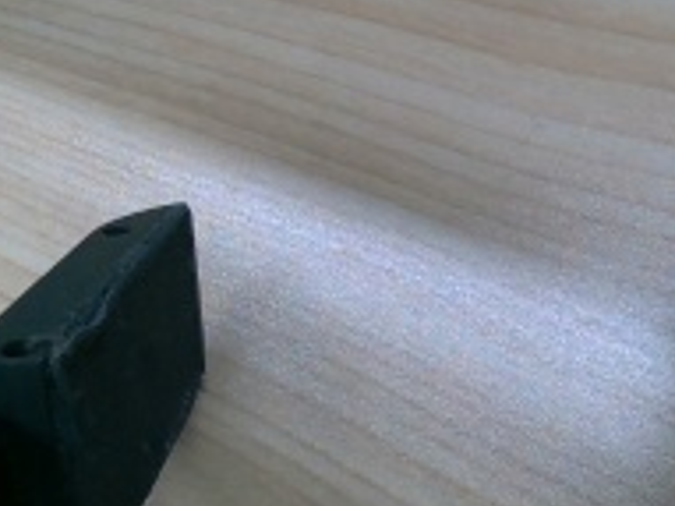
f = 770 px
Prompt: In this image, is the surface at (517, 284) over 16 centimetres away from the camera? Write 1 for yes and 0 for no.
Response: 0

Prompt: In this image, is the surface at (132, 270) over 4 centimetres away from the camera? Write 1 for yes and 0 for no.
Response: 1

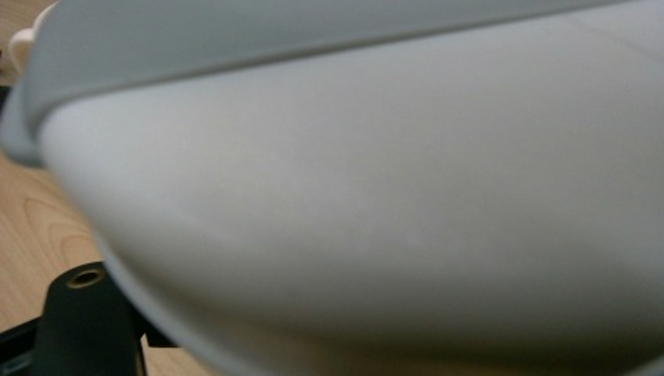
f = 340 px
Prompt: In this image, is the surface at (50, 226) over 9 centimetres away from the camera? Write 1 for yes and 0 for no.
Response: 1

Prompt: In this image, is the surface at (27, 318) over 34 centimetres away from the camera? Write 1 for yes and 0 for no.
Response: 0

